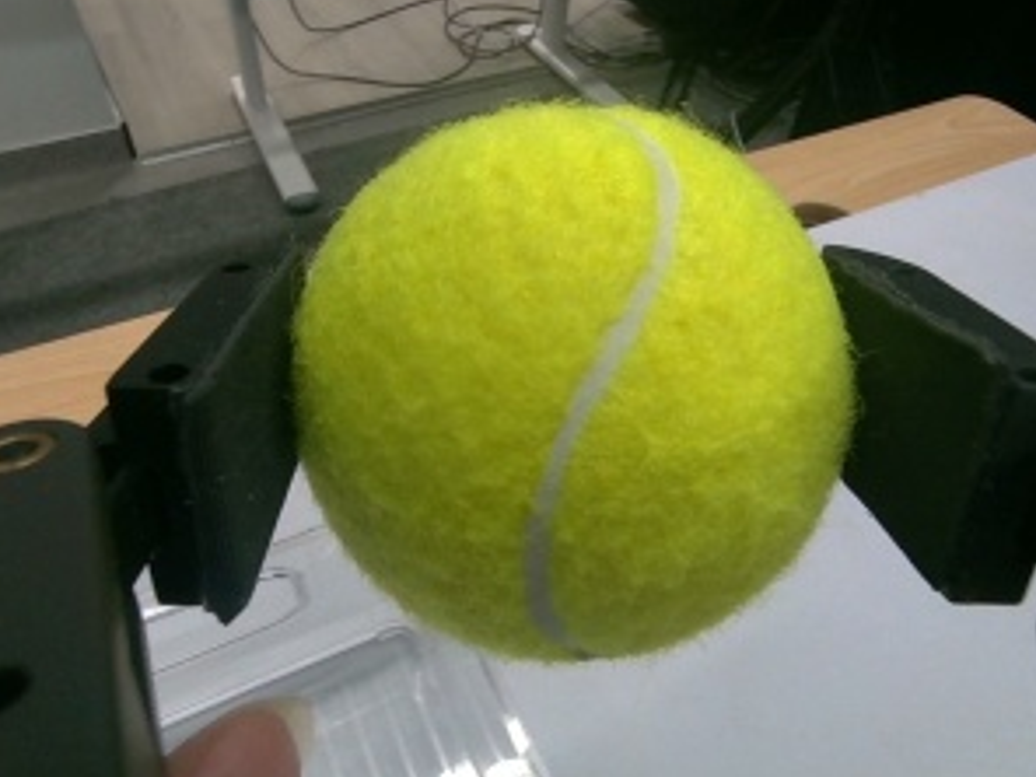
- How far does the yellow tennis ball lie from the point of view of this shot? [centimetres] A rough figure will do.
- 8 centimetres
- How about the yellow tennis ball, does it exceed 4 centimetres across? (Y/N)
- Y
